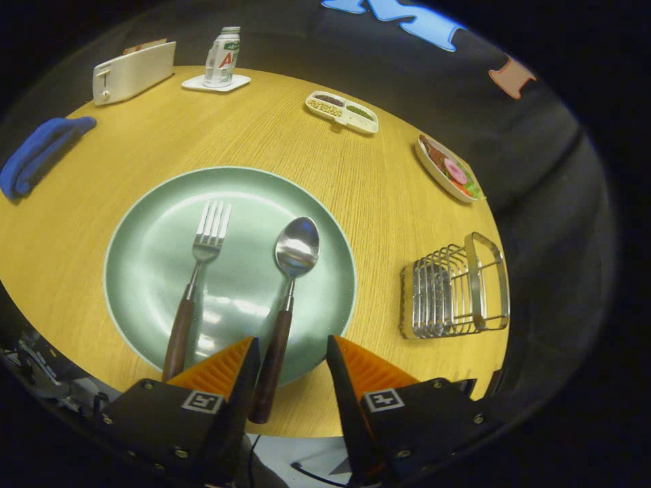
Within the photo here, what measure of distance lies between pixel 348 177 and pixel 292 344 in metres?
0.244

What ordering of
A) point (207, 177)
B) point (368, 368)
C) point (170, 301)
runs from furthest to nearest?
point (207, 177)
point (170, 301)
point (368, 368)

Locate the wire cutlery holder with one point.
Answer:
[454, 288]

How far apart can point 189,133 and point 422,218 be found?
14.49 inches

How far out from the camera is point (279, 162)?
256 mm

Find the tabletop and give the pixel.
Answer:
(74, 224)

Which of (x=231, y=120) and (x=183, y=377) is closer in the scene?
(x=183, y=377)

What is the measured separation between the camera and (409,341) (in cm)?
20.4

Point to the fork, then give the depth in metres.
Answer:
[183, 324], 0.114 metres

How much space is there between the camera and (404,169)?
0.376 metres

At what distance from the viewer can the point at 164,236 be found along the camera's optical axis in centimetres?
15.1

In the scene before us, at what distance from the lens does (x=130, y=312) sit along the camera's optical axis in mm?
105

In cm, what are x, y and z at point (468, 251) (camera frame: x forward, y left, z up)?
(16.7, -12.7, -0.5)

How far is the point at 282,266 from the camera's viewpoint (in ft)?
0.592

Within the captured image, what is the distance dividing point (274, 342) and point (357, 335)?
0.274ft

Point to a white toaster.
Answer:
(133, 71)

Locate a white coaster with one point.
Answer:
(237,83)

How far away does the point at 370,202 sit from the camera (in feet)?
0.927

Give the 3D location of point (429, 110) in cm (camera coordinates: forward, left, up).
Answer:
(48.7, -33.1, 44.9)

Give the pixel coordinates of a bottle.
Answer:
(222, 57)

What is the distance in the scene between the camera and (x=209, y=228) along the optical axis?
0.567ft

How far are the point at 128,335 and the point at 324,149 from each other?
34.3 cm

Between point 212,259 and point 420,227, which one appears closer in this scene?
point 212,259
